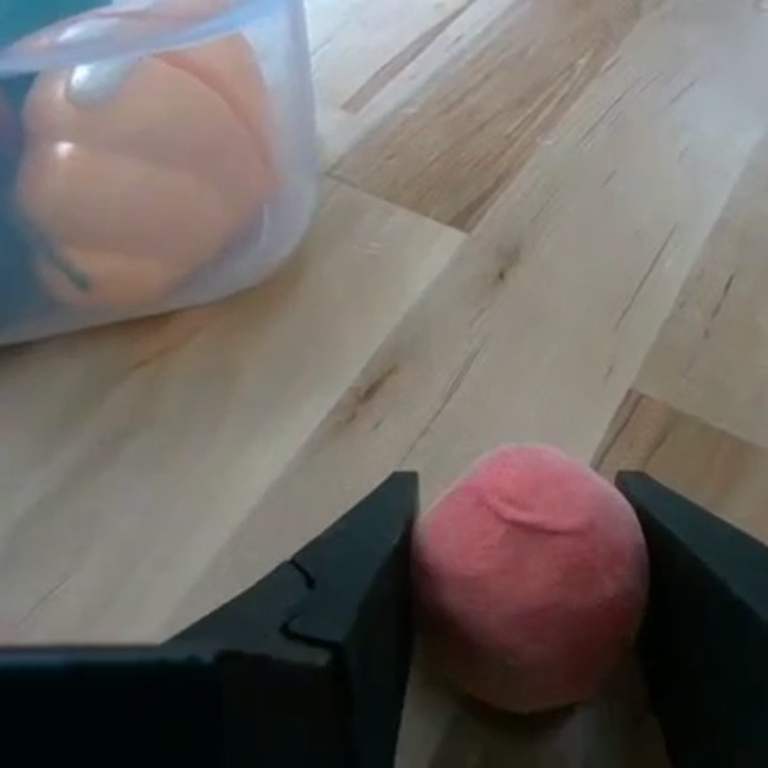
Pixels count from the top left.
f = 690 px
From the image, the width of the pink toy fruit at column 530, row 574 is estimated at 3cm.
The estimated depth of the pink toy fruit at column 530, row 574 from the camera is 8cm.
